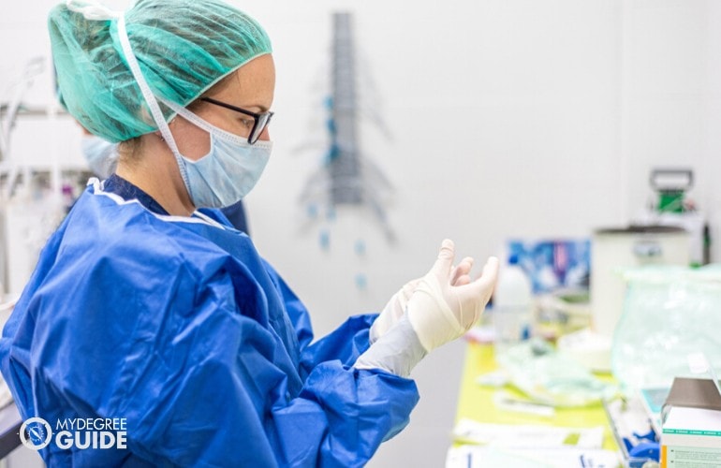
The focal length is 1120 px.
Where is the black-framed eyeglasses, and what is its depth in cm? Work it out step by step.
Position in the image: (257, 118)
Edge pixels: (201, 97), (264, 127)
Size in pixels = √((264 − 201)² + (127 − 97)²) = 70 px
Actual size ≈ 9.1 cm
Depth = focal length × actual size ÷ size in pixels = 1120 × 9.1 ÷ 70 = 145.6 cm
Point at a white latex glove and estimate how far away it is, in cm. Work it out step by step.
Position in the image: (448, 299)
Edge pixels: (419, 340), (492, 256)
Size in pixels = √((492 − 419)² + (340 − 256)²) = 111 px
Actual size ≈ 14.6 cm
Depth = focal length × actual size ÷ size in pixels = 1120 × 14.6 ÷ 111 = 147.3 cm
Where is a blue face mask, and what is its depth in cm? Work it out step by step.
Position in the image: (223, 166)
Edge pixels: (222, 207), (224, 130)
Size in pixels = √((224 − 222)² + (207 − 130)²) = 77 px
Actual size ≈ 10.1 cm
Depth = focal length × actual size ÷ size in pixels = 1120 × 10.1 ÷ 77 = 146.9 cm
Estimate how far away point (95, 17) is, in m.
1.438
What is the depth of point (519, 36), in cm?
284.7
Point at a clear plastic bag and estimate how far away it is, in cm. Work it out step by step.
Position in the image: (552, 376)
Edge pixels: (499, 356), (610, 398)
Size in pixels = √((610 − 499)² + (398 − 356)²) = 119 px
Actual size ≈ 21.9 cm
Depth = focal length × actual size ÷ size in pixels = 1120 × 21.9 ÷ 119 = 206.1 cm
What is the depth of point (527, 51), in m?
2.848
